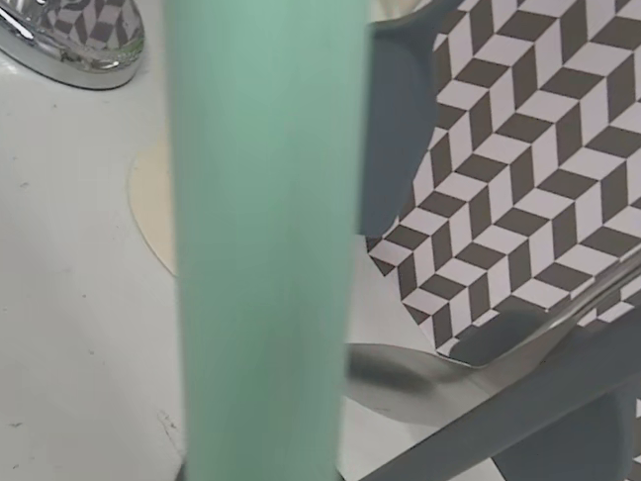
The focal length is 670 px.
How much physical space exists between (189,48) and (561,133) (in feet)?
1.673

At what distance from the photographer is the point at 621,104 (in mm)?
500

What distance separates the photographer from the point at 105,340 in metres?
0.362

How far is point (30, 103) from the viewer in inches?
17.03

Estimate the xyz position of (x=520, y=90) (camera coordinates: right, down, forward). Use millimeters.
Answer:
(135, -94, 529)

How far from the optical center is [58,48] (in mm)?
460

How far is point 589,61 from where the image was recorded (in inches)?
19.95

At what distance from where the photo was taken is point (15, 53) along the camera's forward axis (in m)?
0.441

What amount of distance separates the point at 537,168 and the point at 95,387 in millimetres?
351

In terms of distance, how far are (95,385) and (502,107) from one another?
353mm

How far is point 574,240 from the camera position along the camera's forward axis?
1.709 feet

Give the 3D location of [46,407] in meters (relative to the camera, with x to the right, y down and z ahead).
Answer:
(-0.136, 0.077, 0.307)

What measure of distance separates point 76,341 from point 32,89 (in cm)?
18.7

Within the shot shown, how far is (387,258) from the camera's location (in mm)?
591

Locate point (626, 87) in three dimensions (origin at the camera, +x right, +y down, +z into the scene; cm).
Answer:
(19.2, -8.8, 49.7)

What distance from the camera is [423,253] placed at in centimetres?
57.4
